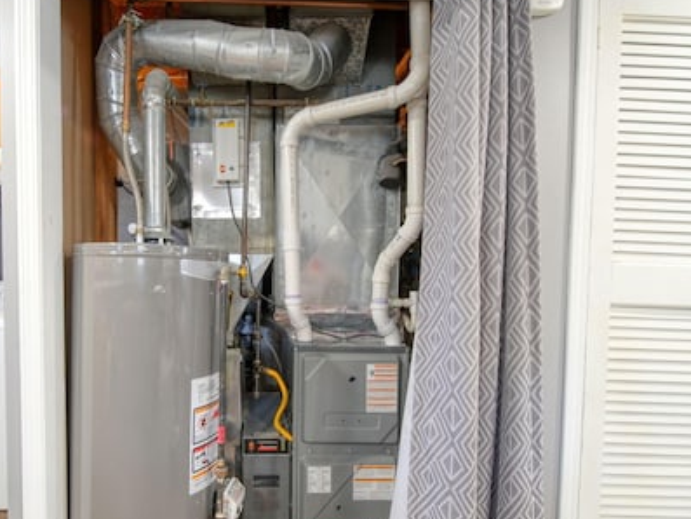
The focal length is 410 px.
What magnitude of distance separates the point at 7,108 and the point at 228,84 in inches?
45.0

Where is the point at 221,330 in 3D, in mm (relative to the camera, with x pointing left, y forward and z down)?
(430, 1324, 241)

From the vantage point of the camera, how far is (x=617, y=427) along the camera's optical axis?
1.40 meters

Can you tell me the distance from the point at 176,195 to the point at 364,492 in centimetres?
160

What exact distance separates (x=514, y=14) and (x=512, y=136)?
0.30 m

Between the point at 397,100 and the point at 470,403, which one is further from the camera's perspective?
the point at 397,100

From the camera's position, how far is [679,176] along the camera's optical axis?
1.46 metres

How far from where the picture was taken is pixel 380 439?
1.62 metres

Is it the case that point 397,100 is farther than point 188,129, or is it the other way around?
point 188,129

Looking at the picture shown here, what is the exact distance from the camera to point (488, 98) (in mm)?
1141

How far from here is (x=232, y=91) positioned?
200 centimetres

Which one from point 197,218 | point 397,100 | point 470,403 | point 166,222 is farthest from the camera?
point 197,218

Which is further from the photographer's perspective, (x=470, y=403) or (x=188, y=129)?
(x=188, y=129)

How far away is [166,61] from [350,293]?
1.29 m

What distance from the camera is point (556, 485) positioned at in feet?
4.48

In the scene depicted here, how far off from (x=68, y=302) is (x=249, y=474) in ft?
3.16

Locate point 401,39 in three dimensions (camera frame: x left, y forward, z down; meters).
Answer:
(-0.22, 2.14, -1.04)

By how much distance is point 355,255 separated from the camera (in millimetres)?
2089

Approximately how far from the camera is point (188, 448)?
3.80 feet

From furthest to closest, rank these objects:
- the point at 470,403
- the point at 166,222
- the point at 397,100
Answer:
the point at 397,100
the point at 166,222
the point at 470,403

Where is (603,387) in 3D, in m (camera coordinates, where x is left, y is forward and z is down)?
(-0.73, 1.38, 0.39)

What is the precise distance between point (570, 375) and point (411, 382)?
51 cm

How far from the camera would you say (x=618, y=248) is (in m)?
1.41
